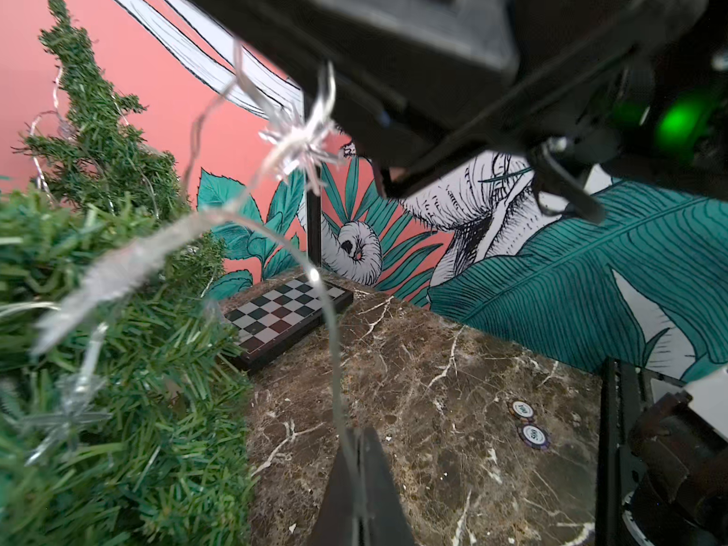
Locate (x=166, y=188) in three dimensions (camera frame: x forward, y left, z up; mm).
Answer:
(368, 236, 95)

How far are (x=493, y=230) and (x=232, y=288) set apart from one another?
60.7 centimetres

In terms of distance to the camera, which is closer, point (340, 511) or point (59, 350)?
point (340, 511)

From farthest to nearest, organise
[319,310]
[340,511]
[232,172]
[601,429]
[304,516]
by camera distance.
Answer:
[232,172]
[319,310]
[601,429]
[304,516]
[340,511]

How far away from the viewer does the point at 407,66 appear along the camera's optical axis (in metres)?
0.072

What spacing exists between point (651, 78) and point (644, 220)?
47.2 centimetres

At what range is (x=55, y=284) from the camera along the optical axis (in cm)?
12.4

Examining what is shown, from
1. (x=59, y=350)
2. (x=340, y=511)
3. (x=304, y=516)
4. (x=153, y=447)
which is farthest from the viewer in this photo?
(x=304, y=516)

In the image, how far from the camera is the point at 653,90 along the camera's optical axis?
0.145 m

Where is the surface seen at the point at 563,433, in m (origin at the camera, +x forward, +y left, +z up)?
(0.444, -0.276, -0.208)

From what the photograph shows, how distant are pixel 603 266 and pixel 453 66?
61.8 cm

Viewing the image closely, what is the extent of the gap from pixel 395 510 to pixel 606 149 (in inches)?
7.19

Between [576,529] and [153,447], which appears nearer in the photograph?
[153,447]

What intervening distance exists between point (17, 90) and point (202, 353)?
1.677 feet

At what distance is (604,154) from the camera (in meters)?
0.163

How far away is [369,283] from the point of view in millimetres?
880

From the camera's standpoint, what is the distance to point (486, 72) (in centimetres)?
7.1

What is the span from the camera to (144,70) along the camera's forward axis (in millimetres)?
518

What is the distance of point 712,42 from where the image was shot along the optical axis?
0.129 metres

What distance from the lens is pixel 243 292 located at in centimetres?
73.4

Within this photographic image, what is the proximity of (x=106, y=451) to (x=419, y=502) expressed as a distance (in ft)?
1.087

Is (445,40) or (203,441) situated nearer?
(445,40)

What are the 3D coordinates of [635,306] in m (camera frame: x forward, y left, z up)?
(0.541, -0.459, -0.053)
